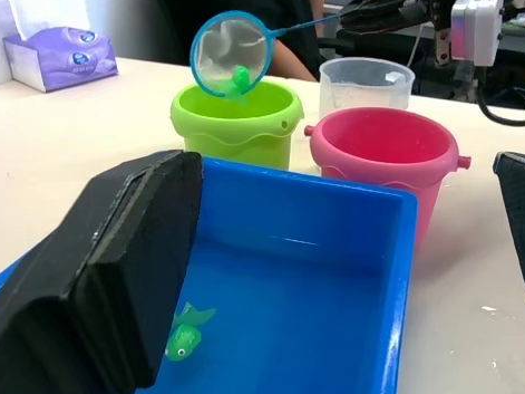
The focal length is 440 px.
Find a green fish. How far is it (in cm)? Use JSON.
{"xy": [186, 336], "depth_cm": 22.9}
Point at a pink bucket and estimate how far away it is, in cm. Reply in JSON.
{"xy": [395, 149], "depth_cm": 37.6}
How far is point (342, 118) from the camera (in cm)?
36.4
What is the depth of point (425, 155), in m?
0.355
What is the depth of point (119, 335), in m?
0.063
